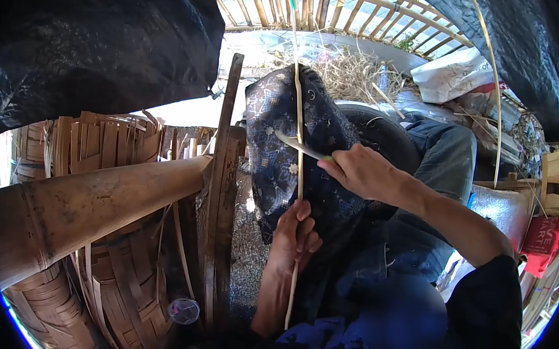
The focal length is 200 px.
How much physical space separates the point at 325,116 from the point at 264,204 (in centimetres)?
19.1

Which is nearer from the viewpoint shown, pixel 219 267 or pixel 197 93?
pixel 219 267

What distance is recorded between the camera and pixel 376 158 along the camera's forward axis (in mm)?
281

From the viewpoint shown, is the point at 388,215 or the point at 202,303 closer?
the point at 388,215

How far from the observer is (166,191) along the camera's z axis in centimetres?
28.8

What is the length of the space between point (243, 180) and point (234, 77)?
240 mm

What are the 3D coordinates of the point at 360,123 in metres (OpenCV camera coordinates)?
(0.271, -0.166, 0.622)

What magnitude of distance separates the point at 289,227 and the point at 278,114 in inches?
7.86

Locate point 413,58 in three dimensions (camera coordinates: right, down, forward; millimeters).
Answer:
(773, -653, 820)

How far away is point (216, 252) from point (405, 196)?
0.452 metres

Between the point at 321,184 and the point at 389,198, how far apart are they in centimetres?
11.1

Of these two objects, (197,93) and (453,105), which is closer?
(197,93)

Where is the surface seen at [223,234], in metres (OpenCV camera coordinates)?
(-0.139, 0.151, 0.478)

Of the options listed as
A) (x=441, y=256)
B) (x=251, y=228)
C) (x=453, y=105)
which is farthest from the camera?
(x=453, y=105)

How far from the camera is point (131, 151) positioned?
12.22 inches

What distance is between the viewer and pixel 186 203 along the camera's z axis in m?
0.514

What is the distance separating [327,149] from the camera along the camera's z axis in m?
0.333

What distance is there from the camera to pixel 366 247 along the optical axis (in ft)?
1.003

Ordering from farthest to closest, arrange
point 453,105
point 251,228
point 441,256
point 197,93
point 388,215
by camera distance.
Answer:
1. point 453,105
2. point 197,93
3. point 251,228
4. point 388,215
5. point 441,256

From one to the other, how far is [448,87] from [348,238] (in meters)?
1.046

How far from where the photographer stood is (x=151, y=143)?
1.286ft

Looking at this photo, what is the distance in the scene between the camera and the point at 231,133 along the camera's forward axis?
0.459 meters

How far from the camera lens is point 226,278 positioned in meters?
0.494
